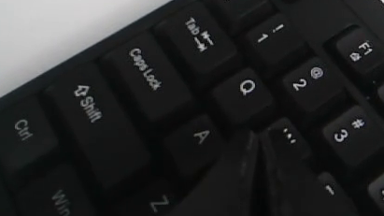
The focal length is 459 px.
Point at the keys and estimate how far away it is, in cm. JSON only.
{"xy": [141, 78], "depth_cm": 13.7}
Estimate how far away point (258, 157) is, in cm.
9.9
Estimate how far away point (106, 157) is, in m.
0.127
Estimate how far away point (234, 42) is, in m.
0.144
